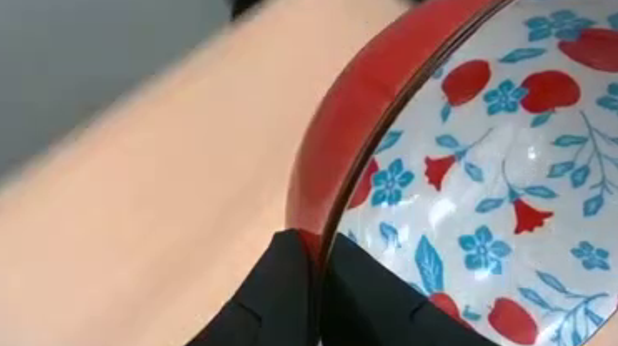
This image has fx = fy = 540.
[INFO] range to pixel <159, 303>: 412 millimeters
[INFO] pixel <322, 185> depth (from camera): 99 millimeters
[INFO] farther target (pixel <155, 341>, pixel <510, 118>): Pixel <155, 341>
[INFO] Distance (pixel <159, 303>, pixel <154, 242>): 49 millimeters
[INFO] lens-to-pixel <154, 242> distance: 427 millimeters
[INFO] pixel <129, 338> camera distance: 394 millimeters
